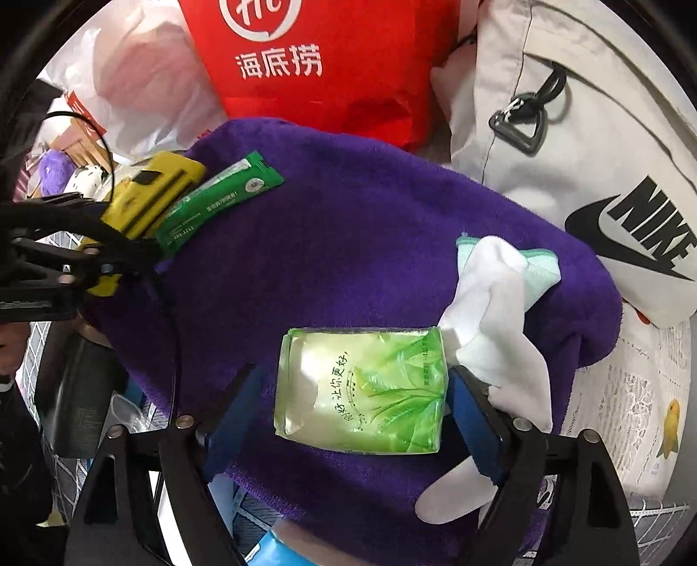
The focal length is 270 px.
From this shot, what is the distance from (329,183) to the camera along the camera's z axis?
0.193 metres

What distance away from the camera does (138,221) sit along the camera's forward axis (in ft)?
0.367

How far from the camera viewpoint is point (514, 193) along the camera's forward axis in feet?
0.466

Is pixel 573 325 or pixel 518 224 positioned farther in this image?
pixel 518 224

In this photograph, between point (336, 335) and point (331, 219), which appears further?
point (331, 219)

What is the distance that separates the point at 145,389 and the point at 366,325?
0.459 ft

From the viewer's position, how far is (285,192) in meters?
0.197

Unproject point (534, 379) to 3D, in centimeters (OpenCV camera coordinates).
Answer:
(6.4, 3.0, 7.7)

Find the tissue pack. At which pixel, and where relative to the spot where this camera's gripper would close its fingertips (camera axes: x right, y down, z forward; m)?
[366,392], offset (0.004, 0.002, -0.026)

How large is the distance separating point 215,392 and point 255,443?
3.9cm

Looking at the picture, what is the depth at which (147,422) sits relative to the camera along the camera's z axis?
0.442 ft

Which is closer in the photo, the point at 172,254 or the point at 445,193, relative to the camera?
the point at 445,193

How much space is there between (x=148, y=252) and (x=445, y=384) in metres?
0.169

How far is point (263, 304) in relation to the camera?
0.159m

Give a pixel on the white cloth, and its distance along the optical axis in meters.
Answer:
(488, 314), 0.097 meters

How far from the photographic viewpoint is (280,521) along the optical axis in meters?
0.106

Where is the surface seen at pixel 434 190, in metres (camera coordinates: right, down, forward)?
(0.053, -0.070, 0.161)

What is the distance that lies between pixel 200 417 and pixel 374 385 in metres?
0.067

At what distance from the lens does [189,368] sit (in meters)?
0.145
